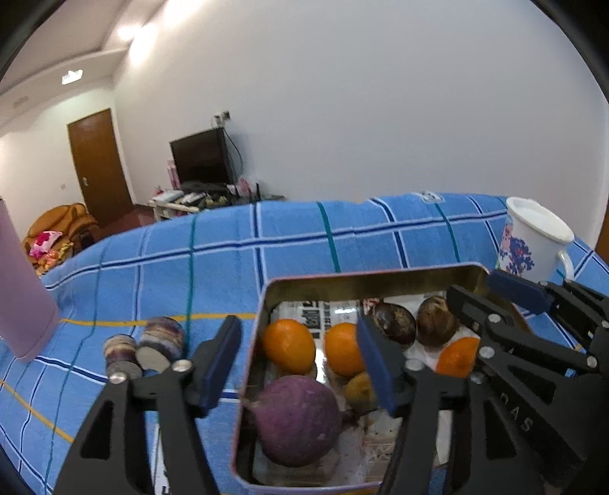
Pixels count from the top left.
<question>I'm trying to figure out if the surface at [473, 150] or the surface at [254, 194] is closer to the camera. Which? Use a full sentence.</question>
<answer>The surface at [473, 150] and the surface at [254, 194] differ in depth, and the closer of them is the surface at [473, 150].</answer>
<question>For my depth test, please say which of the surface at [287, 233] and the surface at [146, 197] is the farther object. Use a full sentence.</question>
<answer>Seen from the camera, of the surface at [287, 233] and the surface at [146, 197] the further one is the surface at [146, 197].</answer>
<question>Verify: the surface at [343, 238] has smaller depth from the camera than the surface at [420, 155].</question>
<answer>yes</answer>
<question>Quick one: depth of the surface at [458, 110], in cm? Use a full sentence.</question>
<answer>Relative to the camera, the surface at [458, 110] sits at a depth of 69.5 cm.</answer>
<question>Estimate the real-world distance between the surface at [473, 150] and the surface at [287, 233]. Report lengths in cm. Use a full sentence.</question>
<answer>The straight-line distance between the surface at [473, 150] and the surface at [287, 233] is 107.0 cm.</answer>
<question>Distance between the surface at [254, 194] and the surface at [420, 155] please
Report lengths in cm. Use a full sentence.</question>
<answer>The direct distance between the surface at [254, 194] and the surface at [420, 155] works out to 101.5 cm.</answer>
